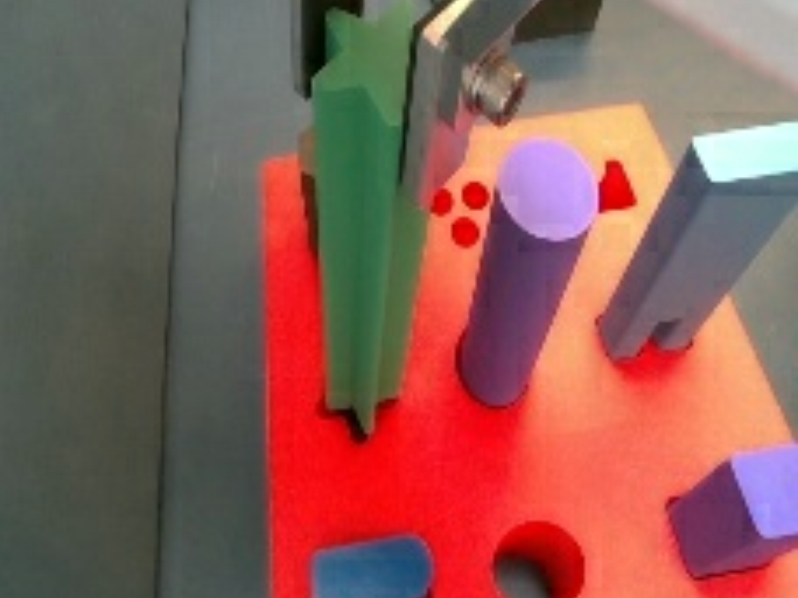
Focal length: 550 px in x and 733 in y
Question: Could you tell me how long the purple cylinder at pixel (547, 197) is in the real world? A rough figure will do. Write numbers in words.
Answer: ten centimetres

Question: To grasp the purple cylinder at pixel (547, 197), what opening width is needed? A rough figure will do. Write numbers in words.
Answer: three centimetres

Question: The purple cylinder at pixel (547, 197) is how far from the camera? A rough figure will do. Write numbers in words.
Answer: eighteen centimetres

